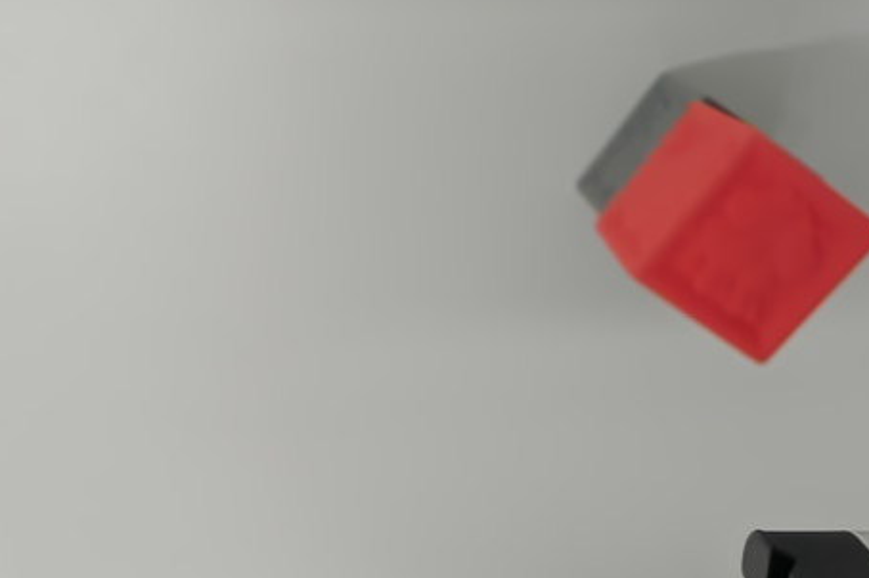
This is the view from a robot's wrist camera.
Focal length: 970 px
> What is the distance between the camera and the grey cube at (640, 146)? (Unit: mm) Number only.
365
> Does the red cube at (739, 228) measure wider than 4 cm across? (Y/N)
Y
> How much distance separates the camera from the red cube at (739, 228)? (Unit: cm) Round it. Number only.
29
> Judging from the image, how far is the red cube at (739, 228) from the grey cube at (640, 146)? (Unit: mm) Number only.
81
